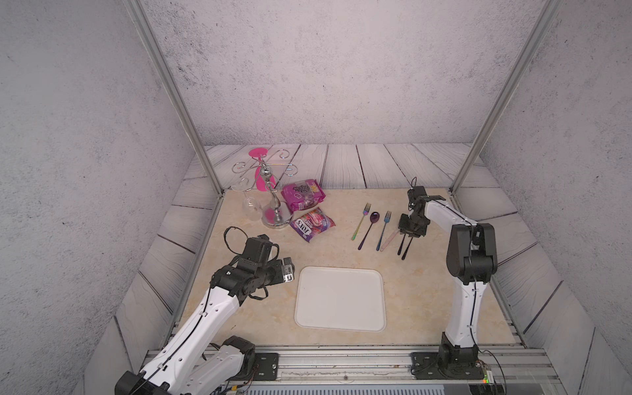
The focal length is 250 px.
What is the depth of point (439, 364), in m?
0.723
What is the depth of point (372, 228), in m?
1.083
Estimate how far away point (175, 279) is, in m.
0.913
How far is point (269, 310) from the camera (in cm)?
86.0
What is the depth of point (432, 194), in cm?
122.3
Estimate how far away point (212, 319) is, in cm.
47.2
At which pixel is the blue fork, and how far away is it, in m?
(387, 216), 1.126 m
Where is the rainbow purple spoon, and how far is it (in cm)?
(374, 218), 110.9 cm
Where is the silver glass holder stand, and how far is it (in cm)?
(276, 214), 111.9 cm
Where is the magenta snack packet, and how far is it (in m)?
(305, 194), 1.133 m
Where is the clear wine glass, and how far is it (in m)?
(252, 209), 0.945 m
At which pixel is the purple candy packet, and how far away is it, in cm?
(312, 223), 107.5 cm
